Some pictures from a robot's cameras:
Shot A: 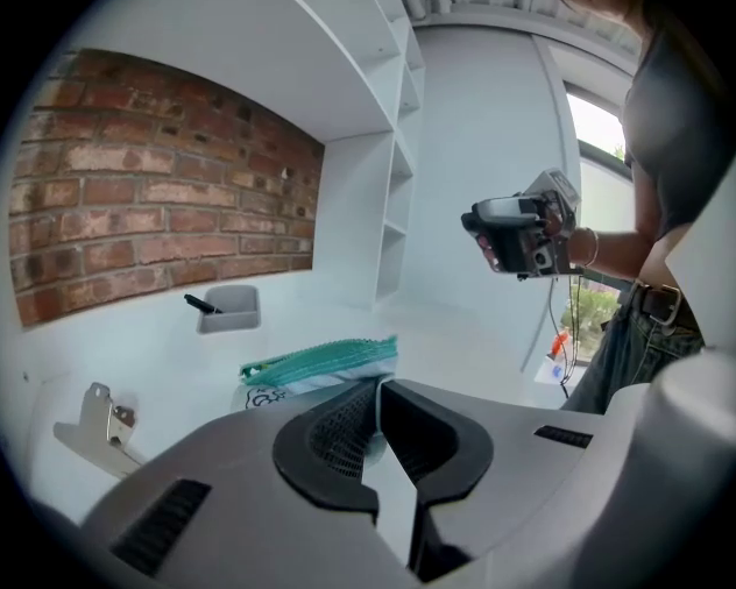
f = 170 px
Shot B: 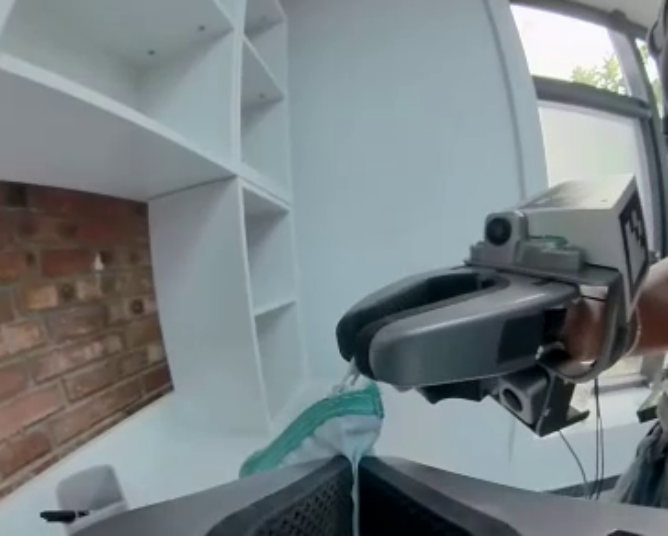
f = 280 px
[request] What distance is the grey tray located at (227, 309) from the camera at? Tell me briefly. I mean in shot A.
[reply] Close to 26.2 cm.
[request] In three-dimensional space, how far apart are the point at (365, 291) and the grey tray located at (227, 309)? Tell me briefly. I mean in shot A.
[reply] Best guess: 33.3 cm.
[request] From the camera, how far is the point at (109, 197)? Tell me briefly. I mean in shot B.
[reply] It's about 52.8 cm away.
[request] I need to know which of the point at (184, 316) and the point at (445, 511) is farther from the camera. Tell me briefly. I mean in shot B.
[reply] Probably the point at (184, 316).
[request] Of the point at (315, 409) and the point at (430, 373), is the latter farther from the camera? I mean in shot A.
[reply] yes
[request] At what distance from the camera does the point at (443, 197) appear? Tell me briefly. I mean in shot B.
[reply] It's about 84.9 cm away.
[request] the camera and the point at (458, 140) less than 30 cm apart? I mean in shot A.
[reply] no
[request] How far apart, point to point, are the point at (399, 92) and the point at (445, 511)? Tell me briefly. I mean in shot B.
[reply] My estimate is 105.0 cm.
